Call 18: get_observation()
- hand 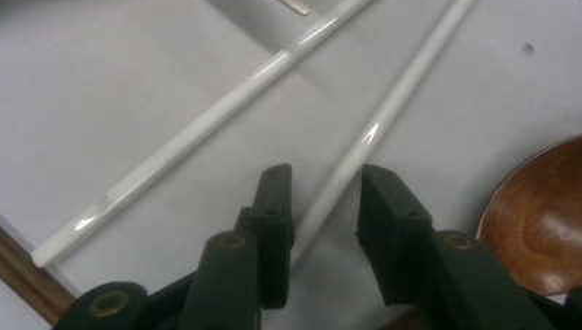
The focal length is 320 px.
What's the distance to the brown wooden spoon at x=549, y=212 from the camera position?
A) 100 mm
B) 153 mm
A
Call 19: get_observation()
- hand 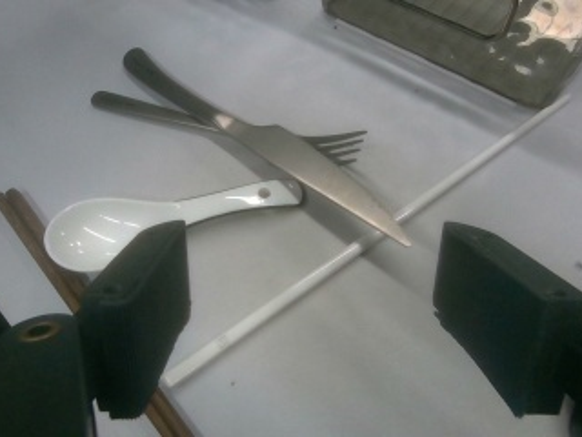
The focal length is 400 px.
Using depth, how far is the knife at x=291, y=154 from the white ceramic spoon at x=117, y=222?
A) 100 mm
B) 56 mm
A
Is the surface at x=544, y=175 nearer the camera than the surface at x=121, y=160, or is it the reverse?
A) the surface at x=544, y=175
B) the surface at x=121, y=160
A
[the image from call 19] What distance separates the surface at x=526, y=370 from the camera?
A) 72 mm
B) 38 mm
A
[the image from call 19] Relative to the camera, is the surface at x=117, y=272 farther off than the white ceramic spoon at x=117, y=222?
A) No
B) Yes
A
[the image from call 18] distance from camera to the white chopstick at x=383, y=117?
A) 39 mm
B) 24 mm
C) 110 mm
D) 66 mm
C
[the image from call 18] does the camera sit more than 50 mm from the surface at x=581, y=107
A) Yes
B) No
A
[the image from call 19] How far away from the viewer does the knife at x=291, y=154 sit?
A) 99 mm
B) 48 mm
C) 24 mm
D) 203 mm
D
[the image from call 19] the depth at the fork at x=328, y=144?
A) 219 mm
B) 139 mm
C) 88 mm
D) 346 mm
A
